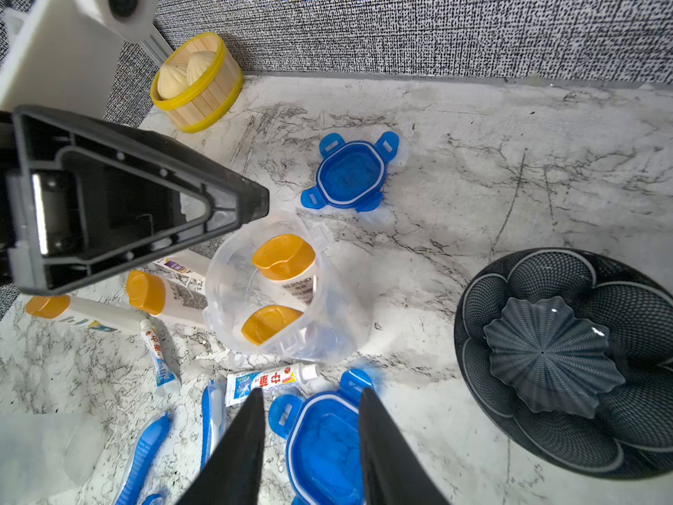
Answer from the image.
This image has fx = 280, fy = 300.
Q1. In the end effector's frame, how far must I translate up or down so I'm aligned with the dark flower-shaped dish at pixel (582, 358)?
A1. Down 6.0 centimeters

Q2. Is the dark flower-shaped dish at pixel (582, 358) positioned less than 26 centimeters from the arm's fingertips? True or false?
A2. True

